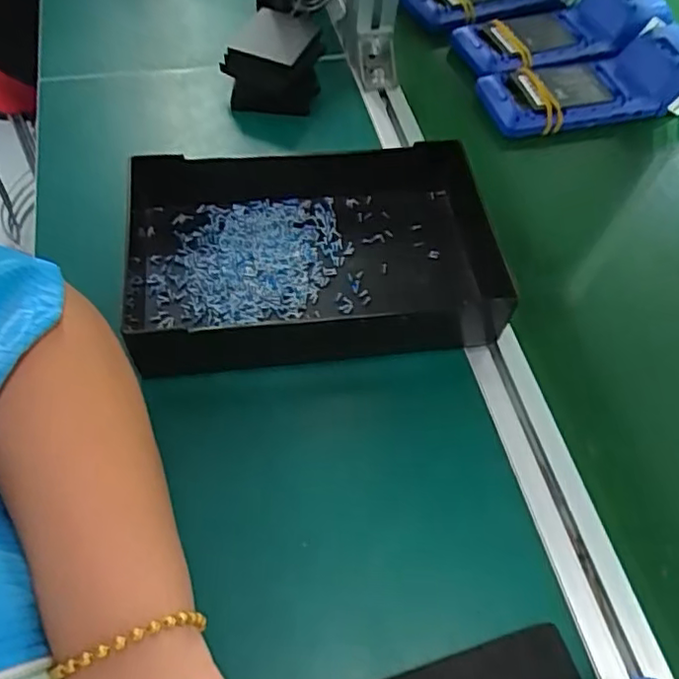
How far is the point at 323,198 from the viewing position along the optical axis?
0.51 metres

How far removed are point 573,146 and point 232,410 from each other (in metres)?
0.44

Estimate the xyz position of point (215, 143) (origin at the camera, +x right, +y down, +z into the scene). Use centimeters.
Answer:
(-10.8, -17.1, 55.0)

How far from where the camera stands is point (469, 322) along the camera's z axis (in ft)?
1.40

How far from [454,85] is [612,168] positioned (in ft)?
0.65

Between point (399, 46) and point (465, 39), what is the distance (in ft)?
0.26

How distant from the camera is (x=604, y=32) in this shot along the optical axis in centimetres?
66.8

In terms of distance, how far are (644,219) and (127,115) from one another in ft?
2.51

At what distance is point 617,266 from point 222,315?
0.81m

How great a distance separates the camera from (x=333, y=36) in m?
0.67

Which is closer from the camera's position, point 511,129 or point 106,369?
point 106,369

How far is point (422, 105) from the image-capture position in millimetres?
753

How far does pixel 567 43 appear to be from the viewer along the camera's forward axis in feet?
2.16

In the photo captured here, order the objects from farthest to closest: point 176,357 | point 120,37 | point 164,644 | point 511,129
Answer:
point 120,37, point 511,129, point 176,357, point 164,644

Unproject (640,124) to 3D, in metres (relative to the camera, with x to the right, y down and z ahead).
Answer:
(0.306, -0.218, 0.640)

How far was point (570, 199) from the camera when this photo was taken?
75.3 centimetres

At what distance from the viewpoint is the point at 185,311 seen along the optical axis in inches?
17.63

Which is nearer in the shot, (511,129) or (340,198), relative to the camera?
(340,198)

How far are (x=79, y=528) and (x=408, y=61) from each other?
0.62m

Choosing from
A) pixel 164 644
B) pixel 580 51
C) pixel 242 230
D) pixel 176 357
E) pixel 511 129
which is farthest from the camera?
pixel 580 51

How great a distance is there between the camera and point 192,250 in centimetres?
47.2

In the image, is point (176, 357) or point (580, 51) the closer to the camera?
point (176, 357)

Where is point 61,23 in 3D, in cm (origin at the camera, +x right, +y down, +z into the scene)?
(-33.6, -38.3, 76.1)
